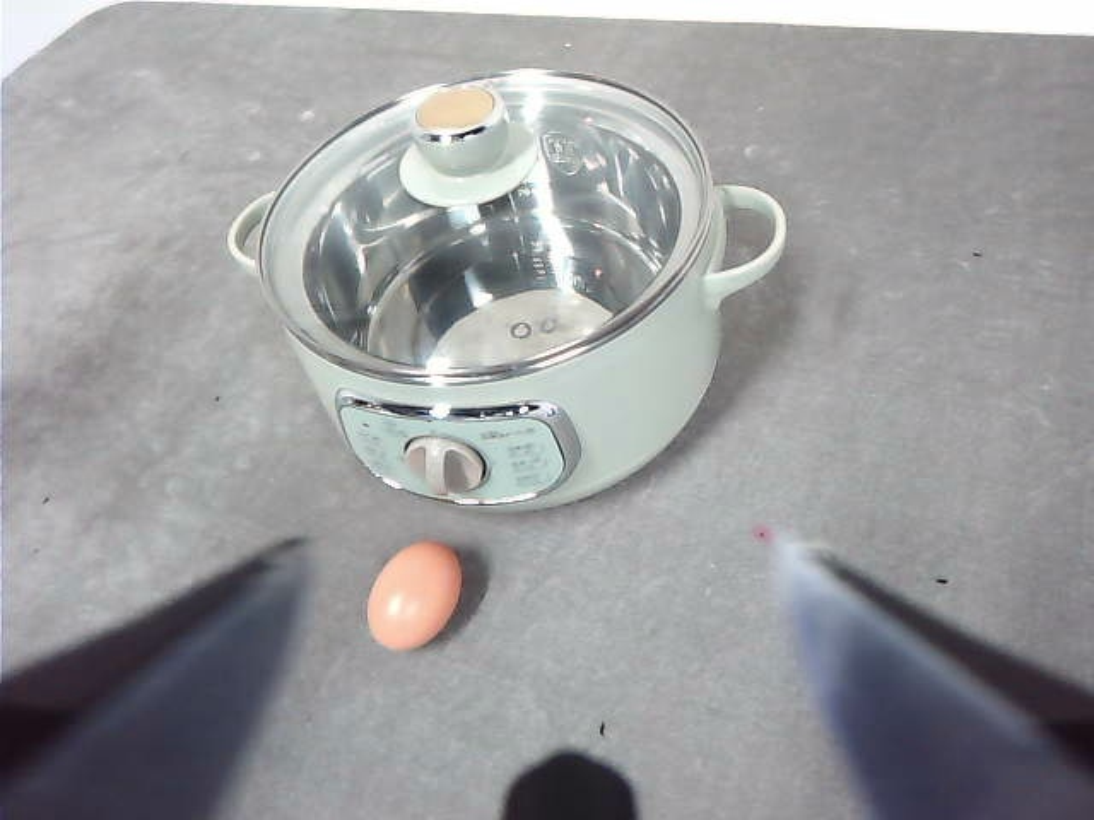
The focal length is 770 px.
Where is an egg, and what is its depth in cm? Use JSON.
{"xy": [414, 595], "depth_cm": 38.6}
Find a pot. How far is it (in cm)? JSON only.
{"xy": [515, 402], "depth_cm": 34.5}
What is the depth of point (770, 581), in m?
0.40
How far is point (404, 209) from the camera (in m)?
0.48
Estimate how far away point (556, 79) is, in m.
0.44
